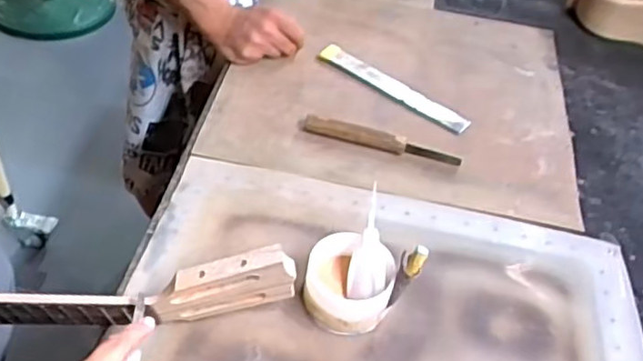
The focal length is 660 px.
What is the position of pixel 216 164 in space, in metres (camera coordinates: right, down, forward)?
(-0.119, -0.018, 0.745)

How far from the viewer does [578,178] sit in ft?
2.638

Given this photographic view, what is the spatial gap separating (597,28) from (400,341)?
2.115 feet

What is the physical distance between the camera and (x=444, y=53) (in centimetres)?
94.6

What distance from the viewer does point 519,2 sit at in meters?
1.062

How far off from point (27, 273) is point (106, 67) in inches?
25.57

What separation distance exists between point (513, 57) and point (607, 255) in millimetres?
351

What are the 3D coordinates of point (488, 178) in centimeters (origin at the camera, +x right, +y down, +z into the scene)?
(19.8, -0.2, 78.2)

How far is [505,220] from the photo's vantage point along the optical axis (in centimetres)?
74.3

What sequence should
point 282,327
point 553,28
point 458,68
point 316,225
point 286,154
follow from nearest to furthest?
1. point 282,327
2. point 316,225
3. point 286,154
4. point 458,68
5. point 553,28

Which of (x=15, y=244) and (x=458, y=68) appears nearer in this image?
(x=458, y=68)

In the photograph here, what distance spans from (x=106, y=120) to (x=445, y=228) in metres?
1.244

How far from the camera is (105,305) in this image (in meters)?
0.580

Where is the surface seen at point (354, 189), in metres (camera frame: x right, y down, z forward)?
(0.037, 0.010, 0.746)

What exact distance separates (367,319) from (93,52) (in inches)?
63.20

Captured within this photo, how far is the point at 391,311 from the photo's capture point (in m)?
0.640

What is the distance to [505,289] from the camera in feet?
2.233

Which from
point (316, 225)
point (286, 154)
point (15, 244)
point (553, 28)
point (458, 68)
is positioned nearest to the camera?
point (316, 225)

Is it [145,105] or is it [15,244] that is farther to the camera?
[15,244]

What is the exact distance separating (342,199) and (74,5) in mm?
1761

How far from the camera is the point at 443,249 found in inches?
27.54

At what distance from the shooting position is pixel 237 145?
2.576 feet

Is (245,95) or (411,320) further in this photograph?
(245,95)
